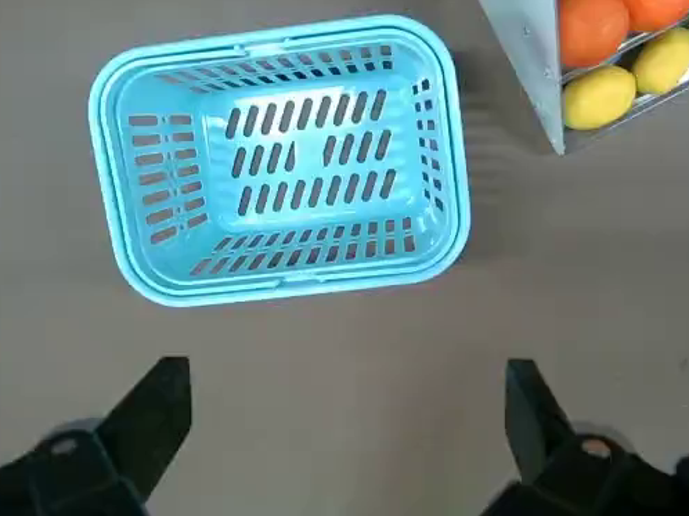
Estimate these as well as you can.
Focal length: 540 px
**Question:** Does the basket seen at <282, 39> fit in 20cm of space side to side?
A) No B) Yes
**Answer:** A)

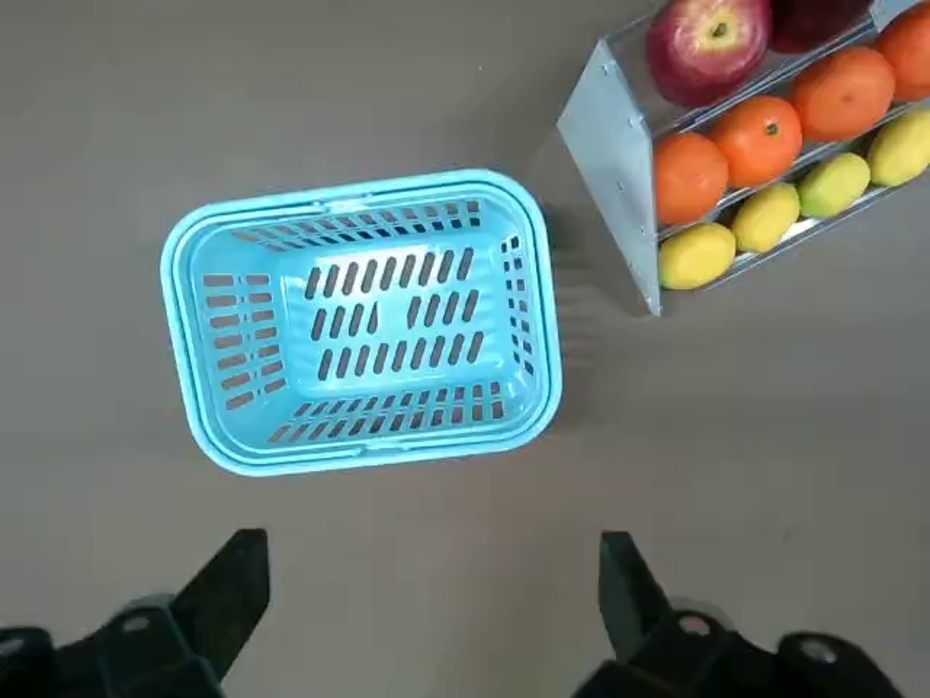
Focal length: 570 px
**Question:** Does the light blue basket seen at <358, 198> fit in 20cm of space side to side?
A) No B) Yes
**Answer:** A)

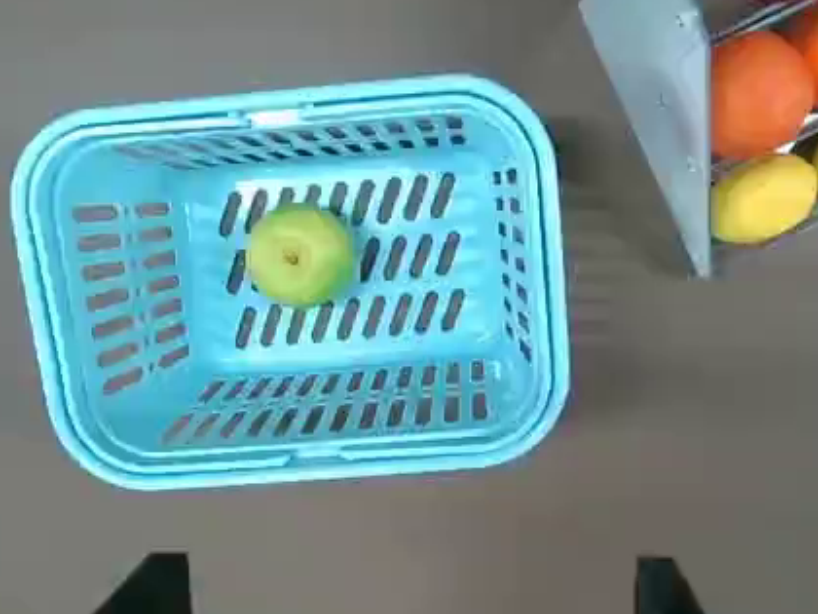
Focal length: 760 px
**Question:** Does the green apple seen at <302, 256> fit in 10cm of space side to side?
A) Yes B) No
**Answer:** A)

